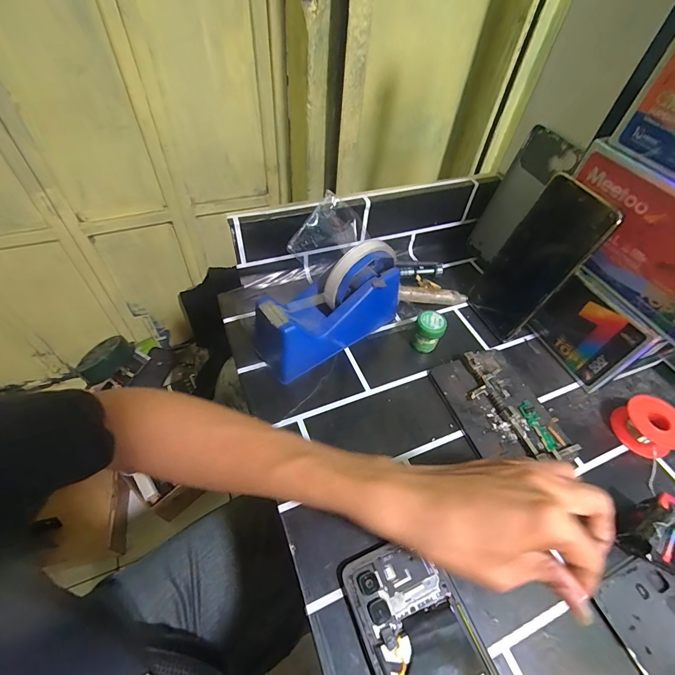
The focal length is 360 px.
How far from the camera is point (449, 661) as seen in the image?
0.24m

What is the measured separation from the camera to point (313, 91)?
2.291ft

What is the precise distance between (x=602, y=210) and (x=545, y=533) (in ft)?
0.91

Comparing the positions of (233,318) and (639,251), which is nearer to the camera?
(639,251)

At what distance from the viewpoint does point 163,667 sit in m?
0.34

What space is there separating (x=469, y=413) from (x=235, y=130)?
0.83 m

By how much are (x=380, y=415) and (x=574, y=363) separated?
8.62 inches

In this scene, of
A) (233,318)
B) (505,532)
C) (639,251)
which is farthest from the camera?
(233,318)

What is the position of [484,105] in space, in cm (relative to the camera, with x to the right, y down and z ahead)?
(30.5, -48.2, 75.1)

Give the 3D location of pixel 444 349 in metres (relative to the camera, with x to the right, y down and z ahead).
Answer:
(0.124, 0.013, 0.418)

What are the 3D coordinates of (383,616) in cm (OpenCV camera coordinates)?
(3.2, 19.3, 25.0)

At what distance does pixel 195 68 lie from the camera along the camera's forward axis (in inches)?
29.93

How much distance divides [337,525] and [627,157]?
0.38 meters

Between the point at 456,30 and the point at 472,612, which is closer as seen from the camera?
the point at 472,612

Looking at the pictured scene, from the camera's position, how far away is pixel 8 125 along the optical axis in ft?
2.15

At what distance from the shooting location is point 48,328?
1005 mm

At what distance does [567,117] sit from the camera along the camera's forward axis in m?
0.40

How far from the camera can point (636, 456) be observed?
34.1 centimetres

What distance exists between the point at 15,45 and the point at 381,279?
28.98 inches

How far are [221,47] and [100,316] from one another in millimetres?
768

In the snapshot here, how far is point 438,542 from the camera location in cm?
20.1

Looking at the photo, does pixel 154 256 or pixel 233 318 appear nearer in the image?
pixel 233 318

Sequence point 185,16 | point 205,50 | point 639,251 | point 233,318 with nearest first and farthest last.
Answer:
1. point 639,251
2. point 233,318
3. point 185,16
4. point 205,50
